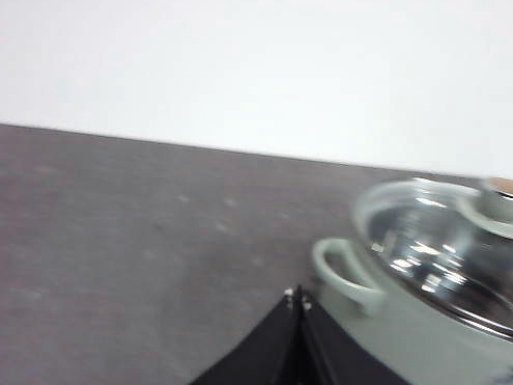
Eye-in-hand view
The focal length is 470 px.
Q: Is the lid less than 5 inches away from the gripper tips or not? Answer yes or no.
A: No.
